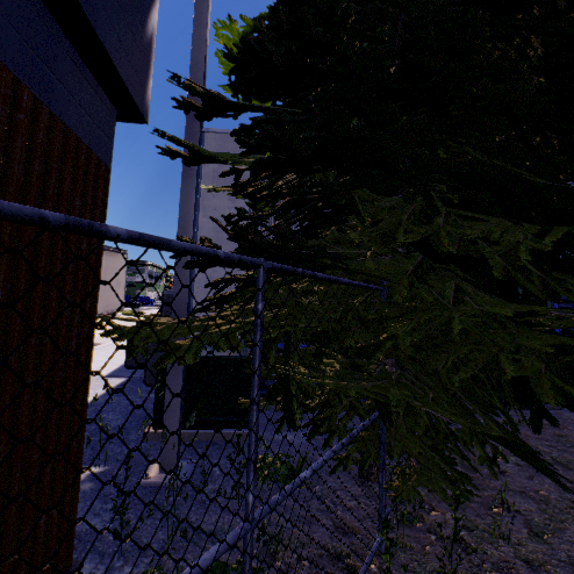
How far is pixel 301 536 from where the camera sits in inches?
132

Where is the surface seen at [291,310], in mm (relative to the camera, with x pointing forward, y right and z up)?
(3013, 40, -182)

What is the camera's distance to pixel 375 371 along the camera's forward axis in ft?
7.01

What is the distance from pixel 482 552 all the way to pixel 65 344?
3.66 meters

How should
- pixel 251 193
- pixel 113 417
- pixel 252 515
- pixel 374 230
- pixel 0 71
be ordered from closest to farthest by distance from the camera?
1. pixel 252 515
2. pixel 0 71
3. pixel 374 230
4. pixel 251 193
5. pixel 113 417

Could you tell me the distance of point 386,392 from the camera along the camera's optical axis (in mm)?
1875

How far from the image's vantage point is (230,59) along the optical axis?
8.77 feet

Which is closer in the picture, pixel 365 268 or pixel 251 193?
pixel 365 268

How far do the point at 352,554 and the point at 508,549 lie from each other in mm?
1356

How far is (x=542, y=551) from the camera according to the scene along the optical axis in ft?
10.7

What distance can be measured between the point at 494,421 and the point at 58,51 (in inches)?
130

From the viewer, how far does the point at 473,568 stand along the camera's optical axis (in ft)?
9.94

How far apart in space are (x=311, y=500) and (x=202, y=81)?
15.7 ft

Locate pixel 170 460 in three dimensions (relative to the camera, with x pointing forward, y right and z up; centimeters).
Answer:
(415, -124, -184)

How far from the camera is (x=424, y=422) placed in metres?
3.62

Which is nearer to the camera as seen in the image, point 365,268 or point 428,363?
point 428,363

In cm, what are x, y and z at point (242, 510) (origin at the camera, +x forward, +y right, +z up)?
(364, -41, -207)

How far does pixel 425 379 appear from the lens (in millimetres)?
2147

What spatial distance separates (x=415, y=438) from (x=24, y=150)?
356 centimetres

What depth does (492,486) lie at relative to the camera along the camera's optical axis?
4372mm

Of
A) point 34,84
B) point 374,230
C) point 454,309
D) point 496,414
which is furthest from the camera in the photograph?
point 374,230

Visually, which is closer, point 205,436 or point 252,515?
point 252,515

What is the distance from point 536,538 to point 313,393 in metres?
2.41
